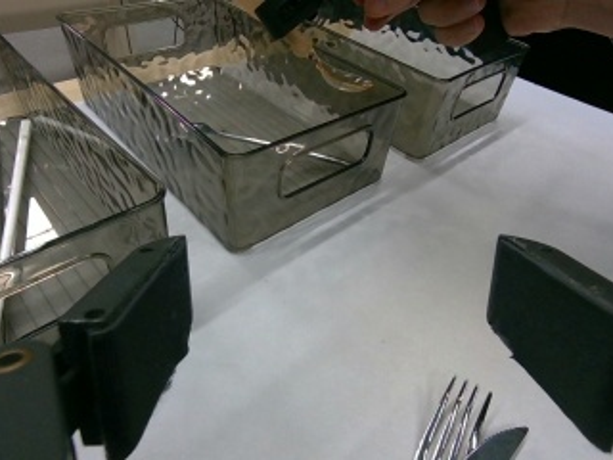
Tell me the distance from the viewpoint to the fork tines at <456, 424>. (in cm)
Maybe 20.4 cm.
Find the real distance, not the image one, between the point at <169, 418> and the fork tines at <456, 424>. (in cm)
roughly 13.9 cm
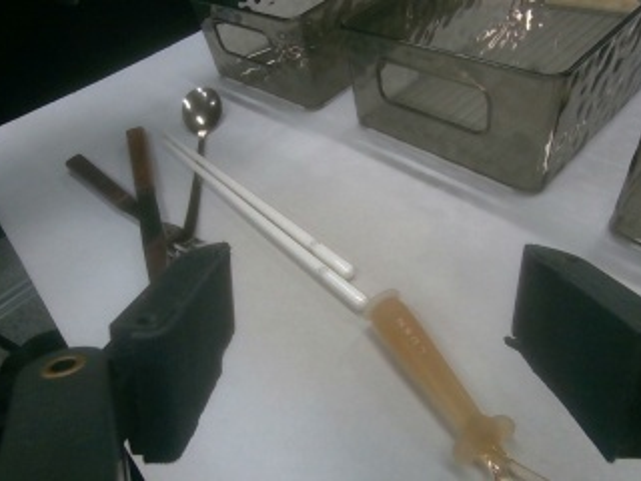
Tell me the distance from the viewpoint to the point at <147, 305>. (in cm)
Maybe 7.4 cm.
Find the real distance, not the image one, between the chopsticks at <261, 213> and the amber-handled utensil at <425, 365>. (in cm)
roughly 15.2 cm
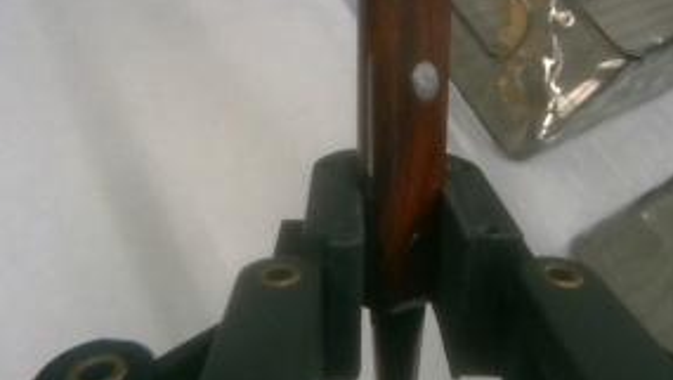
Tell me the distance from the viewpoint to the riveted handle at <407, 53>. (in cm)
Maybe 7.3 cm.
Find the real distance, not the image one, between the riveted handle at <407, 53> and the point at <60, 213>. (in cm)
roughly 15.0 cm
